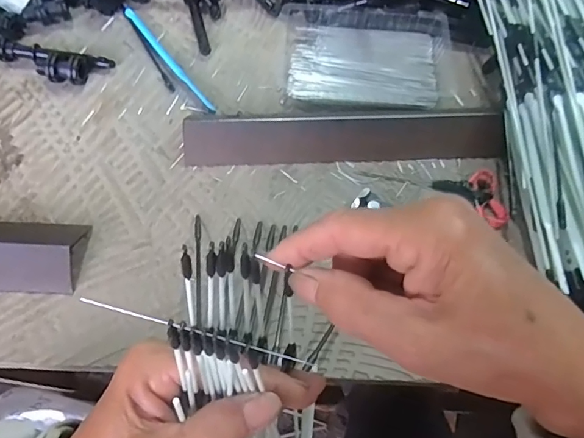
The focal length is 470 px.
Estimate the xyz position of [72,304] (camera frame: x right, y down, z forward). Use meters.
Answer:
(-0.148, 0.057, 0.320)

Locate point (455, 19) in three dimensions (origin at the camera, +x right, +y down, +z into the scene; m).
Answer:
(0.157, -0.192, 0.445)

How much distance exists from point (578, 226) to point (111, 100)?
1.208 ft

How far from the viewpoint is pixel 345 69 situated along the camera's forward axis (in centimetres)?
40.6

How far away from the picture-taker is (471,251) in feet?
0.526

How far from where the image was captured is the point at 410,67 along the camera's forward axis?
16.18 inches

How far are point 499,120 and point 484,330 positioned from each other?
258 millimetres

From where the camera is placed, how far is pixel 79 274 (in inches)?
12.86

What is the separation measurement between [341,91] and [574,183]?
19.0cm

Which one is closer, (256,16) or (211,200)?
(211,200)

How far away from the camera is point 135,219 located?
0.347 meters

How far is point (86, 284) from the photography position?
1.063ft

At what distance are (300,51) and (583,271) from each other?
0.280m

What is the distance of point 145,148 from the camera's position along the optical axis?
374mm

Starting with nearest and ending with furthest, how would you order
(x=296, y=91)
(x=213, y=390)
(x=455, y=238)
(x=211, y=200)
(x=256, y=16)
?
1. (x=455, y=238)
2. (x=213, y=390)
3. (x=211, y=200)
4. (x=296, y=91)
5. (x=256, y=16)

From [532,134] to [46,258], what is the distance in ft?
1.157

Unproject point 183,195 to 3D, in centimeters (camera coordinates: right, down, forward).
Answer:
(-8.2, -1.8, 35.6)

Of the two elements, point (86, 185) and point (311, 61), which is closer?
point (86, 185)

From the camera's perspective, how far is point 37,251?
308 mm

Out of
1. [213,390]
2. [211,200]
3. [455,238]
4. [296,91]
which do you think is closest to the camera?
[455,238]

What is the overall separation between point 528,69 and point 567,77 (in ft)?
0.090

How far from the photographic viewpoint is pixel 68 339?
0.309m

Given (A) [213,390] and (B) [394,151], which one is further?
(B) [394,151]
